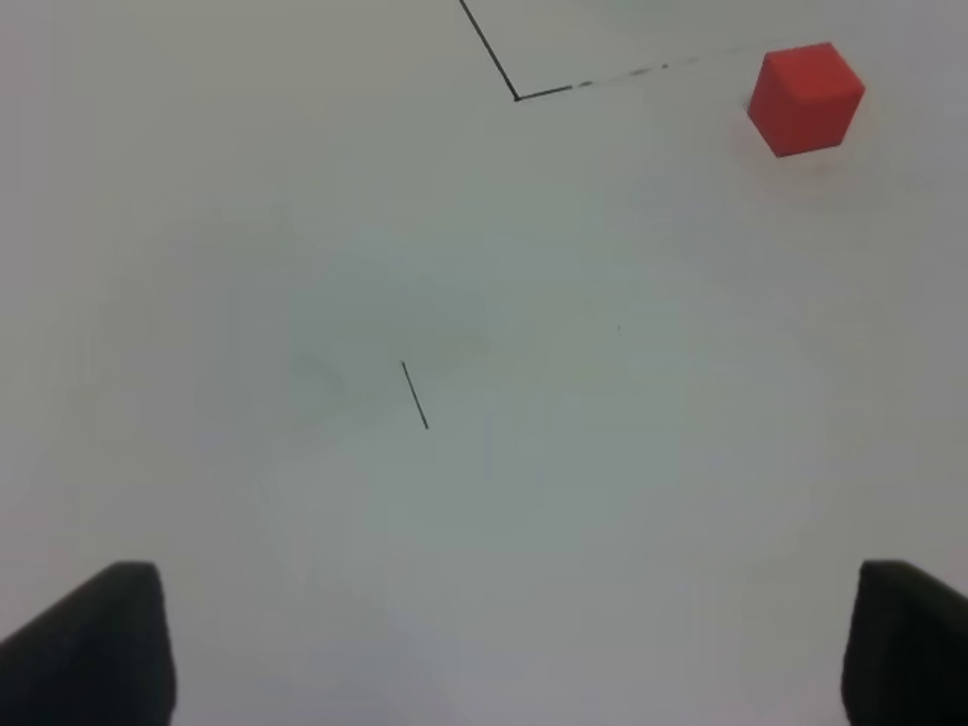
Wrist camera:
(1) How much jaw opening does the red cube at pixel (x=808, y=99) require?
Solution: roughly 6.1 cm
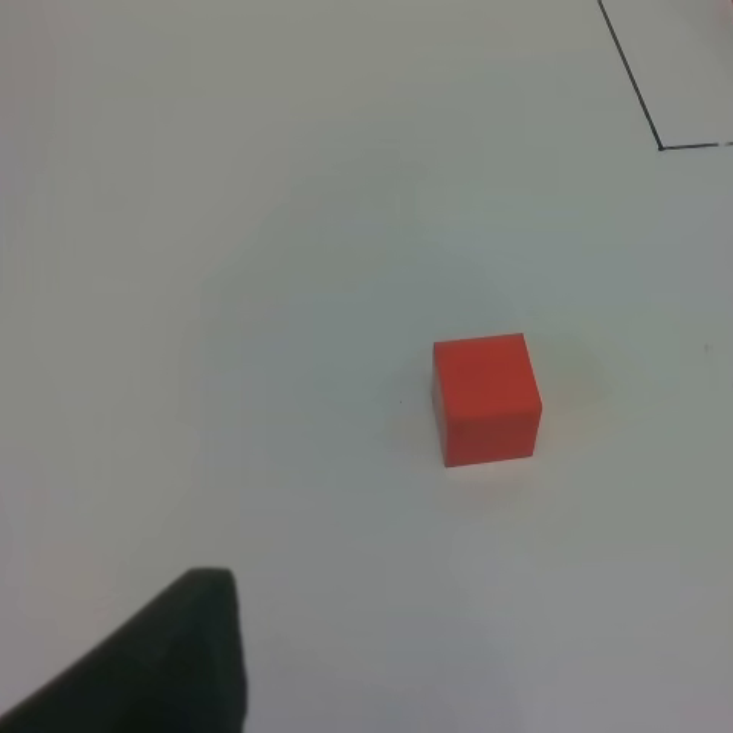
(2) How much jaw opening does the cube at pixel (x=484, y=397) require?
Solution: roughly 4.2 cm
